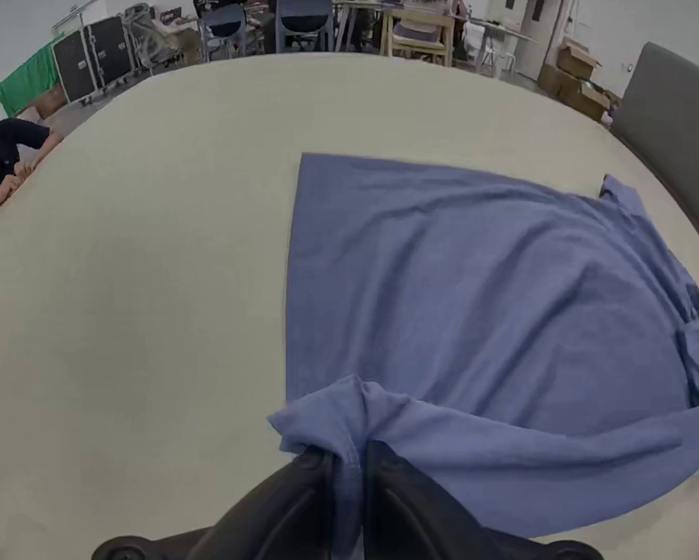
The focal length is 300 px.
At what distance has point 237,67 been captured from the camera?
2.677 feet

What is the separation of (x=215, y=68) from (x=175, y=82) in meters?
0.154

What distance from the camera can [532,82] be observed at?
419.0cm

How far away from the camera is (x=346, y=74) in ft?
2.311

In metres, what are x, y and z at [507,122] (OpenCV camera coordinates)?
(0.359, -0.373, 0.571)

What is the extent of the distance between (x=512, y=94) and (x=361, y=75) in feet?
1.747

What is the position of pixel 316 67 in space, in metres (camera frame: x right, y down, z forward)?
(-0.097, -0.646, 0.758)

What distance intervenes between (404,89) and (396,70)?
0.805 ft

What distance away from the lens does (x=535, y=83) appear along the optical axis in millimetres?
4225

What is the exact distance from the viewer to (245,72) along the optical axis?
2.448 feet

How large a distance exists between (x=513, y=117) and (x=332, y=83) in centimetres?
45.1

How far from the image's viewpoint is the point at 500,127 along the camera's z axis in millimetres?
539

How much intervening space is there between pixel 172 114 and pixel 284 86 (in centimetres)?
26.8

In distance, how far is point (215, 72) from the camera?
0.796 meters

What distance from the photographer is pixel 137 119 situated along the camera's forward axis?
55.9cm

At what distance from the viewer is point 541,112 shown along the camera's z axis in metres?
0.719

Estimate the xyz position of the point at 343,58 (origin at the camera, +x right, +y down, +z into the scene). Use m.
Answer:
(-0.019, -0.777, 0.866)
